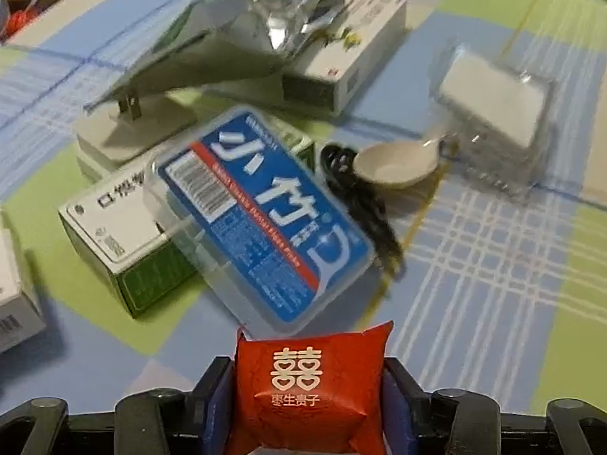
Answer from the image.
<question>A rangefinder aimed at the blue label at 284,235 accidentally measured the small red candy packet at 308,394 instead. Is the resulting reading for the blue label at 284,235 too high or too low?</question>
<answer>Too low.</answer>
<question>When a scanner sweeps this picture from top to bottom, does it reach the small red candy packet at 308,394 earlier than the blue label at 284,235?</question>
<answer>No.</answer>
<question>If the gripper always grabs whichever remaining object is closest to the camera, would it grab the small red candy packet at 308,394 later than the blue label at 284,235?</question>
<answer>No.</answer>
